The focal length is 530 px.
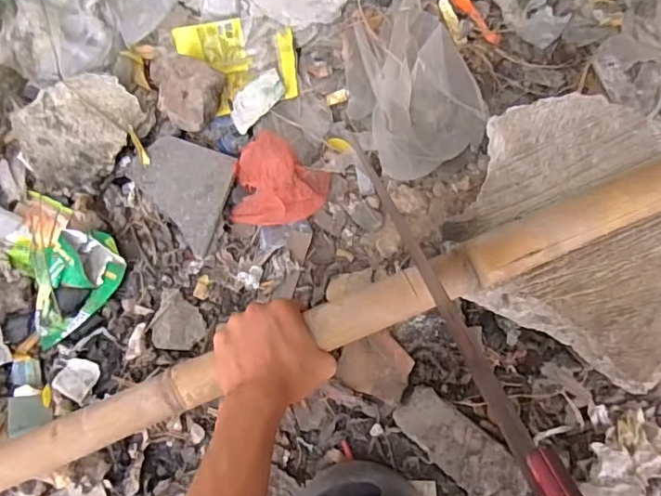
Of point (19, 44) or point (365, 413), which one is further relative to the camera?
point (19, 44)

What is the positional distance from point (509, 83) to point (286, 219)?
0.311 m

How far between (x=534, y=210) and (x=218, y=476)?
0.395 metres

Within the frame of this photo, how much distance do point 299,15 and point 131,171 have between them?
0.290 meters

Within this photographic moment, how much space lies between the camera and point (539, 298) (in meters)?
0.529

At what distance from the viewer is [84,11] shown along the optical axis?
27.60 inches

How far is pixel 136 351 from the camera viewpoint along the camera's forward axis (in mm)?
640

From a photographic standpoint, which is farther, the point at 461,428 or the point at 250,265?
the point at 250,265

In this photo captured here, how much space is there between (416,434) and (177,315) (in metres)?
0.313

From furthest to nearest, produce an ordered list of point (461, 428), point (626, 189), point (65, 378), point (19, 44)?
point (19, 44) > point (65, 378) > point (461, 428) > point (626, 189)

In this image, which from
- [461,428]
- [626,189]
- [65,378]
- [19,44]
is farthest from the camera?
[19,44]

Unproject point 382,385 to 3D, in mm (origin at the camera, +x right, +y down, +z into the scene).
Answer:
(57, 154, 589)

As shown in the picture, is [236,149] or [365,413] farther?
[236,149]

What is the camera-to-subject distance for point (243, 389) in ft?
1.508

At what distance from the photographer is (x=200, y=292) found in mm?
665

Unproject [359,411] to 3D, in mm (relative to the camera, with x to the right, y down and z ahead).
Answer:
(33, 186, 599)

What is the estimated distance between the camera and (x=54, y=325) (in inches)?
26.51

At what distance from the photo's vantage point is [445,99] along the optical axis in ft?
2.075

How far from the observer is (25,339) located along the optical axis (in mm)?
671

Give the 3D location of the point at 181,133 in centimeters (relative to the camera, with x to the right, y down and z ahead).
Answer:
(-19.5, -14.9, 70.7)

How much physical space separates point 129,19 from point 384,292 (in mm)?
506

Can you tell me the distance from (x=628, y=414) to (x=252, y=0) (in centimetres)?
64.3

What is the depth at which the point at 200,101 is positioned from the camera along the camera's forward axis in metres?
0.662
